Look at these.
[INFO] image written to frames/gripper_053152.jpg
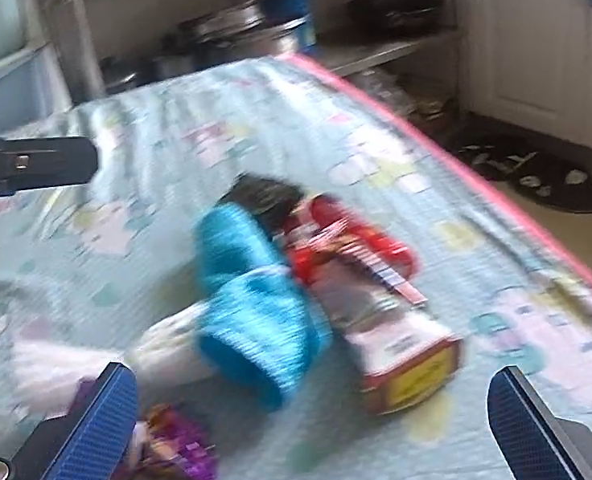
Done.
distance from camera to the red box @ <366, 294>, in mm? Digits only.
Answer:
269
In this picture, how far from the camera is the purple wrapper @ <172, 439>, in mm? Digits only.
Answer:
223
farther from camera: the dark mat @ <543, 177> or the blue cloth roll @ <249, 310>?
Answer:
dark mat
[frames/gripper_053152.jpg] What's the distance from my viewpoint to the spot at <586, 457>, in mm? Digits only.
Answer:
73
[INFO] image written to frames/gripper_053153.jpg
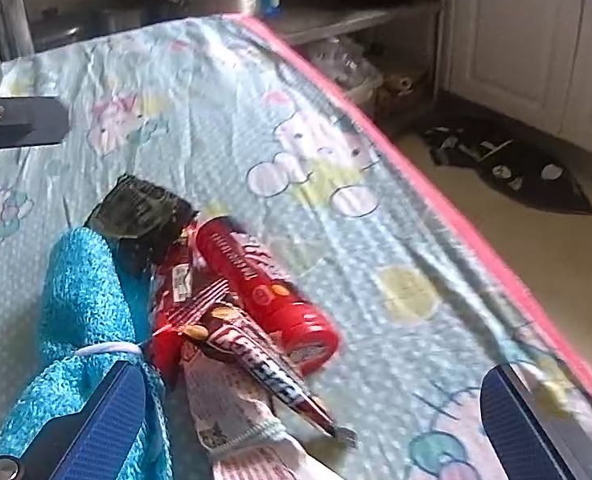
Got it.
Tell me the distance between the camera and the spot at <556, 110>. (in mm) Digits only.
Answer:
1262
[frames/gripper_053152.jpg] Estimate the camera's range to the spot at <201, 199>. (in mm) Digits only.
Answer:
437
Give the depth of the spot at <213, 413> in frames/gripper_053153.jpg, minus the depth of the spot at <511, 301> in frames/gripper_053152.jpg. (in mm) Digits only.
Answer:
-105
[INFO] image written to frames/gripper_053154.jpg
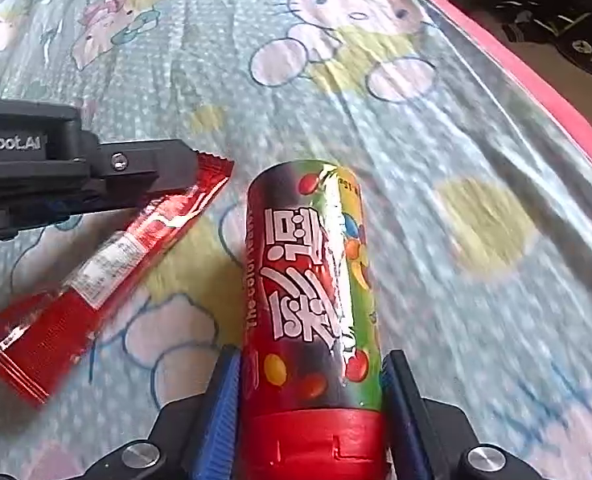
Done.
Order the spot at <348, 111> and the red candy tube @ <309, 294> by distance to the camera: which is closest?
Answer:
red candy tube @ <309, 294>
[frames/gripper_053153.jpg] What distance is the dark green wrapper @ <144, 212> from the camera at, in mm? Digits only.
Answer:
258
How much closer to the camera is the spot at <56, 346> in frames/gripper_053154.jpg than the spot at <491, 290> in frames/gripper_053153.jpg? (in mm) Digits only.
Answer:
99
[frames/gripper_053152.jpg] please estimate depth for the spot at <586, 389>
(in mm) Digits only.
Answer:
219
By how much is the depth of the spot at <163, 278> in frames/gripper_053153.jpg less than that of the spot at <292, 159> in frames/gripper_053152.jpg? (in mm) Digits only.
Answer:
222
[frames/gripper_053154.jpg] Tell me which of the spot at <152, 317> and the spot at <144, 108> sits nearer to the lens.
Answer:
spot at <152, 317>
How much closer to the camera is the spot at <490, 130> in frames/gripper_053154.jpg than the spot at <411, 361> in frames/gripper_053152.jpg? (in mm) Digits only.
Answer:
58
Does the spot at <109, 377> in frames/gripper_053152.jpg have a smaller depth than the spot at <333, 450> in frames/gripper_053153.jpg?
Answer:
Yes.
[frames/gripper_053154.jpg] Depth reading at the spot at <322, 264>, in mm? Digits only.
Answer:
122
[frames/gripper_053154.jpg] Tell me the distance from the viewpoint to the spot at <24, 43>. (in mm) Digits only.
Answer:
350
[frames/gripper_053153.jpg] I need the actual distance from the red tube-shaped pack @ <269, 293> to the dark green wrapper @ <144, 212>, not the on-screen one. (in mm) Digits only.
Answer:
92
